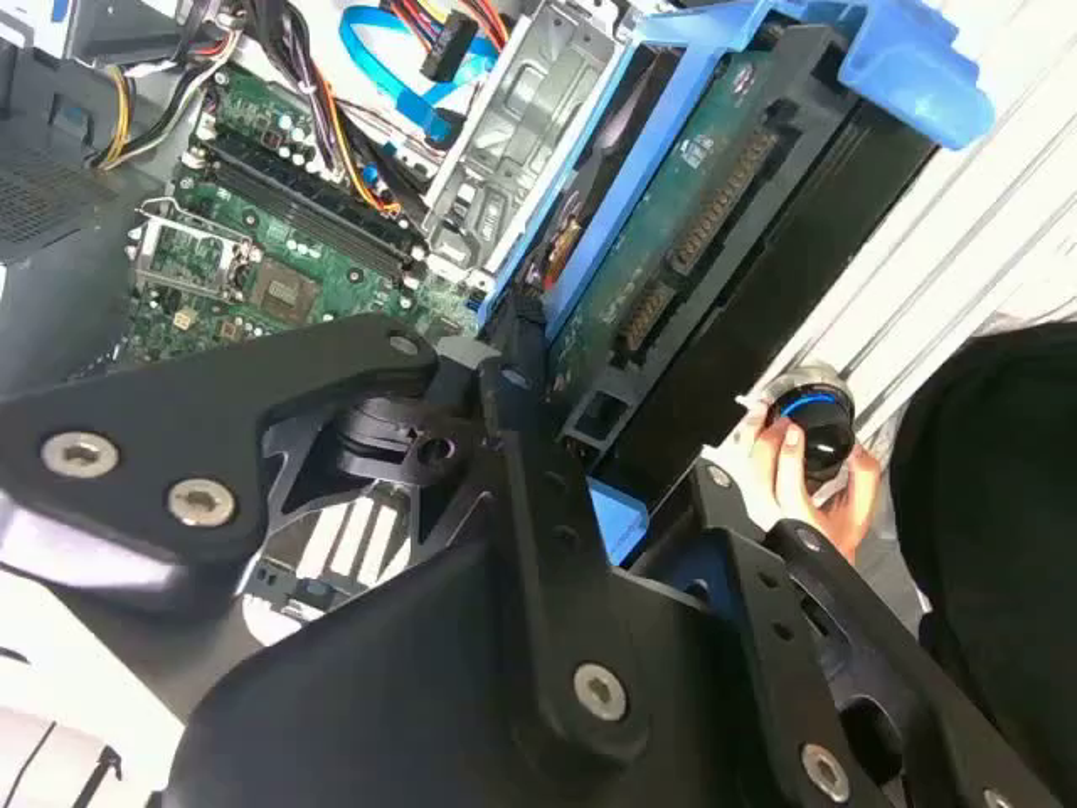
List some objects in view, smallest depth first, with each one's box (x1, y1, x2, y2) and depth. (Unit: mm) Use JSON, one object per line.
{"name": "green circuit board", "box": [550, 52, 776, 407], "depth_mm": 116}
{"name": "green circuit board", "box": [214, 67, 313, 157], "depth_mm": 406}
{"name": "green circuit board", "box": [118, 182, 478, 364], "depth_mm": 462}

